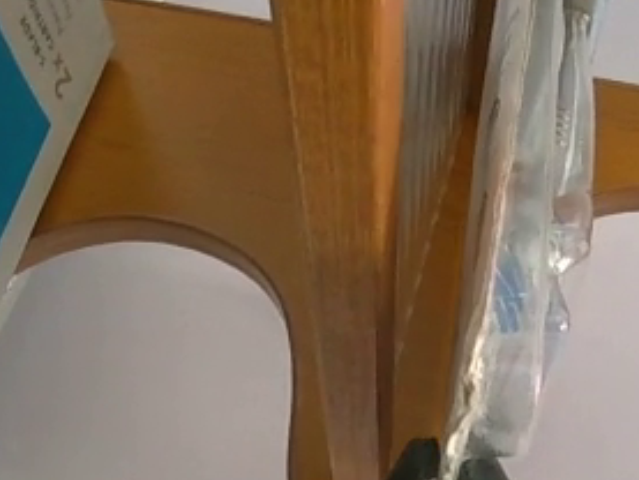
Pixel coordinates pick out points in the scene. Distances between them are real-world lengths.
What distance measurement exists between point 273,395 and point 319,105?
11.48 inches

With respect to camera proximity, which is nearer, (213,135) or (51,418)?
(213,135)

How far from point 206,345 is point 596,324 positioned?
0.544 ft

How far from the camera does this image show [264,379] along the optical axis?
37.3 cm

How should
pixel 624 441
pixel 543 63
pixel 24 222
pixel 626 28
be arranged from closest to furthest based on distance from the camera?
1. pixel 543 63
2. pixel 24 222
3. pixel 624 441
4. pixel 626 28

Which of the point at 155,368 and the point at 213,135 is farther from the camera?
the point at 155,368

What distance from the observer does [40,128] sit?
9.37 inches

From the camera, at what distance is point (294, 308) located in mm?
222

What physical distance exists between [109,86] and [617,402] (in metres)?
0.23

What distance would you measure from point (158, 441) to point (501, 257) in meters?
0.25

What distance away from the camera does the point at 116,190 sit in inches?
9.70

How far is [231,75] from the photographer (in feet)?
0.88

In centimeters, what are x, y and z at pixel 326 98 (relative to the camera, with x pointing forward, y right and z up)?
(8.6, 0.1, 1.3)

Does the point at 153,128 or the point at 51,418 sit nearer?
the point at 153,128

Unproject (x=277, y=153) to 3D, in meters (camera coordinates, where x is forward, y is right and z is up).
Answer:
(0.250, -0.010, 0.023)

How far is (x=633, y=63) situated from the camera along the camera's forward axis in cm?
42.0

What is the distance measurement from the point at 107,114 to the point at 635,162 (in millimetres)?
144

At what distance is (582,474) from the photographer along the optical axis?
0.34 meters

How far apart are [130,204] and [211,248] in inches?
0.92

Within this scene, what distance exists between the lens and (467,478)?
0.384ft

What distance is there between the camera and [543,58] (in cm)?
14.4

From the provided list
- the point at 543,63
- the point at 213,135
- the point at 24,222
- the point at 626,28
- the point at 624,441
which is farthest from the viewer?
the point at 626,28

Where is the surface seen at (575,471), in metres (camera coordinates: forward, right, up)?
(0.340, 0.100, -0.091)
